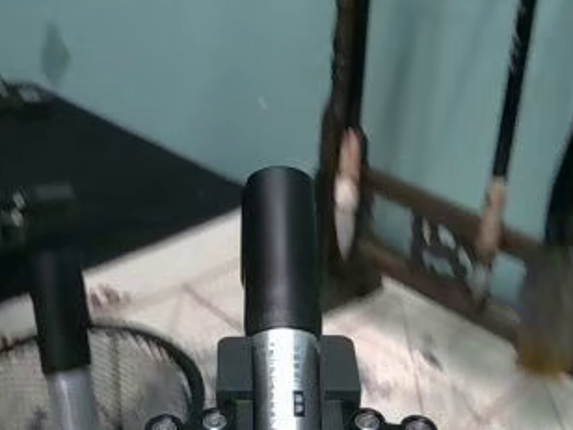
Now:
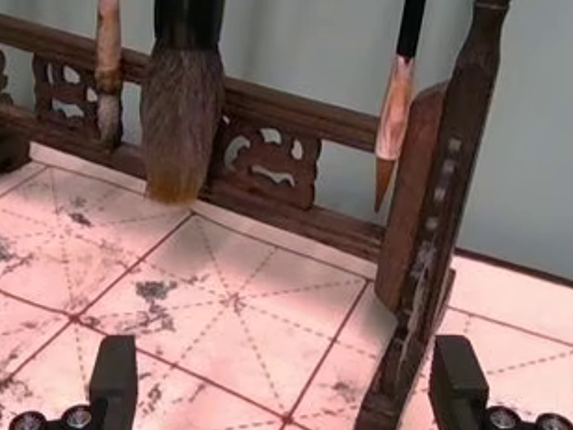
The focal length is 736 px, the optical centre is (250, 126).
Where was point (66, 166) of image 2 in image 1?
[414, 301]
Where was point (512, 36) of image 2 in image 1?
out of view
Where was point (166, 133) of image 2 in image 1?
[546, 317]
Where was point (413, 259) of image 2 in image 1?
out of view
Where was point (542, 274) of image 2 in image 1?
out of view
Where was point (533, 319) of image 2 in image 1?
out of view
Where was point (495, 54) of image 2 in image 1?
out of view
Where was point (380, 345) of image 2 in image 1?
out of view
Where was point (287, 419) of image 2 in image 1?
out of view
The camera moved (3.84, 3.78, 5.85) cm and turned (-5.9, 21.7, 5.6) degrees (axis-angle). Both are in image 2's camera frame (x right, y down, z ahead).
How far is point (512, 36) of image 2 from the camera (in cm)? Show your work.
Match in image 1: out of view, so can't triangulate
Estimated depth ≈ 34.7 cm
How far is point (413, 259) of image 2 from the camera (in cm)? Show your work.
Match in image 1: out of view, so can't triangulate
Estimated depth ≈ 26.0 cm
